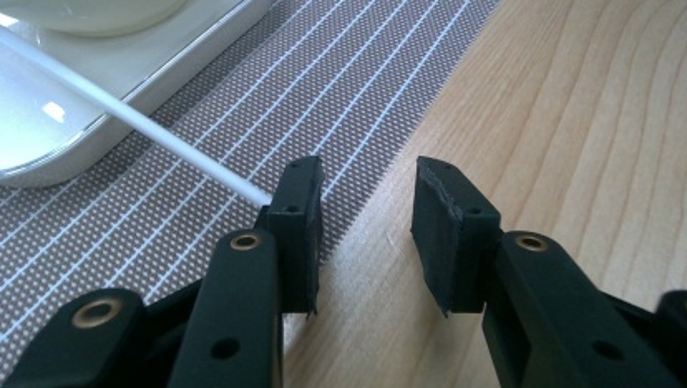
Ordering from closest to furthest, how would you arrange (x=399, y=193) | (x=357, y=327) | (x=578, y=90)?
(x=357, y=327), (x=399, y=193), (x=578, y=90)

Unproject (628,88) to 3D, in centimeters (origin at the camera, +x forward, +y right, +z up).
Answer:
(14.5, 11.6, 4.3)

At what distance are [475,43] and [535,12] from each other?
0.039 metres

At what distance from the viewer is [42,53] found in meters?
0.129

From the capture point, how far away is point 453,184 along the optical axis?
0.275 feet

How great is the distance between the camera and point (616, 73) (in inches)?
5.87

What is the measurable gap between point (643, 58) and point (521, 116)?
6.8cm

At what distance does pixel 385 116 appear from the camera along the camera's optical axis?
0.449 feet

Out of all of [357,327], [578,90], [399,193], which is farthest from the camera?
[578,90]

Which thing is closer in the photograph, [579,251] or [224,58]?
[579,251]

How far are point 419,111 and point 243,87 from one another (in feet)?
0.231

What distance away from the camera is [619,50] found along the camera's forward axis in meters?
0.156

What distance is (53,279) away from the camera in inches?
4.27

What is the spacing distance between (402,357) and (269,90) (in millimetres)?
108

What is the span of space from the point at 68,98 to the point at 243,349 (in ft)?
0.464

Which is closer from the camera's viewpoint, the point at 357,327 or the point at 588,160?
the point at 357,327

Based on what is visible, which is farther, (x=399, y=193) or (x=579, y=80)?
(x=579, y=80)

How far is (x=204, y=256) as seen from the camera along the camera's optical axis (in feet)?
0.367

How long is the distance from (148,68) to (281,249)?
114 millimetres

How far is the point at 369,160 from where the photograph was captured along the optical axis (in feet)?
0.421

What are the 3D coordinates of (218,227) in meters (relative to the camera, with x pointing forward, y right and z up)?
(0.116, -0.040, -0.011)

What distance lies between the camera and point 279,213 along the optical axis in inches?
2.87

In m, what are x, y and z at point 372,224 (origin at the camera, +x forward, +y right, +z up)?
(0.117, 0.009, -0.010)
